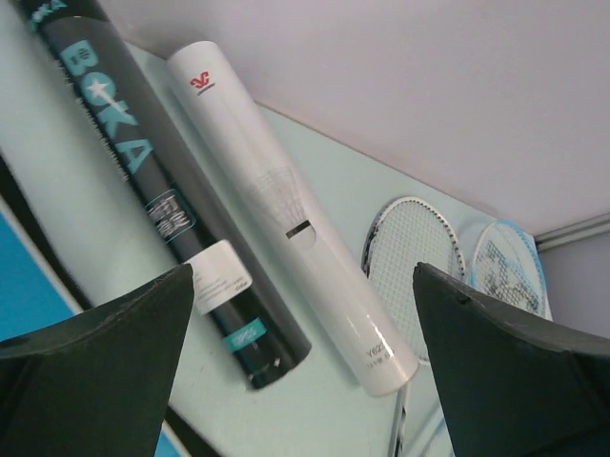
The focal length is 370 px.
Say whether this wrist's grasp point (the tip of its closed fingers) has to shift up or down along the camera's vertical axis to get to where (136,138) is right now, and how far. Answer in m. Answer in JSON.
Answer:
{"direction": "up", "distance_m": 0.092}

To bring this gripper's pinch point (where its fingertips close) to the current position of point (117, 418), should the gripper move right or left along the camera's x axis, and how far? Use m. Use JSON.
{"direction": "left", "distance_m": 0.045}

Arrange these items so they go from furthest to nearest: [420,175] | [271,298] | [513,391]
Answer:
[420,175], [271,298], [513,391]

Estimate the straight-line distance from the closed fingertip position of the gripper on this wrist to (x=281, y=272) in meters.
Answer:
0.251

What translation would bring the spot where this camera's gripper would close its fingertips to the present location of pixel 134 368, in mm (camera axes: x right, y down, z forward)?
(-45, 20, -49)

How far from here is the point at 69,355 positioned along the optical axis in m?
0.073

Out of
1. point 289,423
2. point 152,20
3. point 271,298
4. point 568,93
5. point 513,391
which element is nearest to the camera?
point 513,391

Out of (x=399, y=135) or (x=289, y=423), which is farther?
(x=399, y=135)

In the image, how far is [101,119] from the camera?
29.6 cm

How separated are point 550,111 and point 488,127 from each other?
7.0cm

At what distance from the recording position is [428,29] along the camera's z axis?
0.365 metres

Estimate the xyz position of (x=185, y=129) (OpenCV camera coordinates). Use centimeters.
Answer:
(-13.0, -10.7, 39.1)

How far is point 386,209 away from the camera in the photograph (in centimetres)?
52.3

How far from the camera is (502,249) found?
62.7cm

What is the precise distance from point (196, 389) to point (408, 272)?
12.27 inches

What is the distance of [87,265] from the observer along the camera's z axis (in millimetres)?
297

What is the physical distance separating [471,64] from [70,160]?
407mm

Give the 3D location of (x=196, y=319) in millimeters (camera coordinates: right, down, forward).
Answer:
(-99, 78, 331)

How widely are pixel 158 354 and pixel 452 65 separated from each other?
0.414 metres

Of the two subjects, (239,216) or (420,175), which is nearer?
(239,216)

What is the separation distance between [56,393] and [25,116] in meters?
0.330

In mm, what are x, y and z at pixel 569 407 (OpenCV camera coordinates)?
(45, 30, 63)

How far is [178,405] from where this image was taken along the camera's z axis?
0.300 meters

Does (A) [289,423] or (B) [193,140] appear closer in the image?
(A) [289,423]

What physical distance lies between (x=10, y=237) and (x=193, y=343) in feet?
0.512

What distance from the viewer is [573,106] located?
0.444m

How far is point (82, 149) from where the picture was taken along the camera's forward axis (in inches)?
12.78
